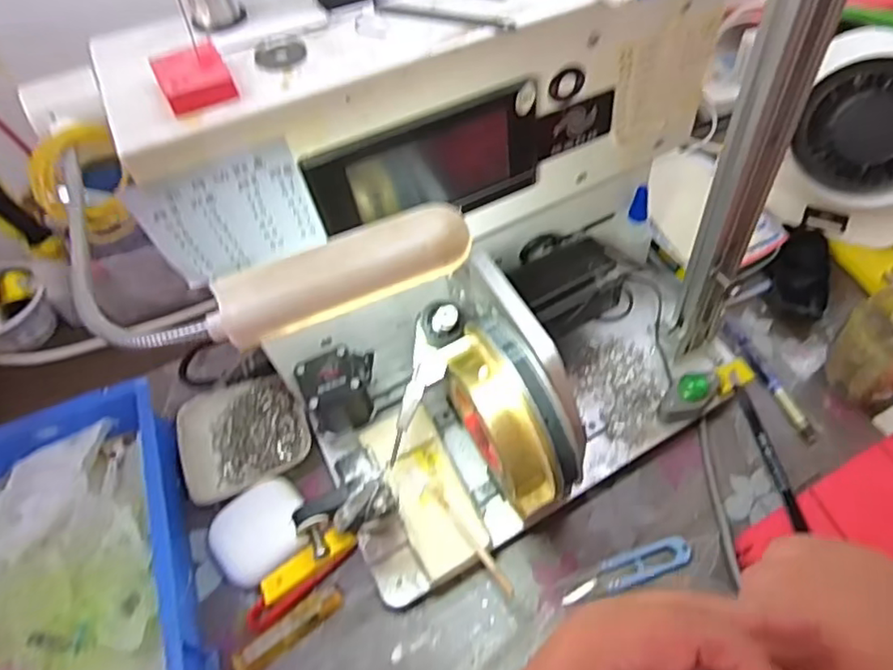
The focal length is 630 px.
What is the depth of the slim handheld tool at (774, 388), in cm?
58.0
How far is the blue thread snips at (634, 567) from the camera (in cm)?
47.7
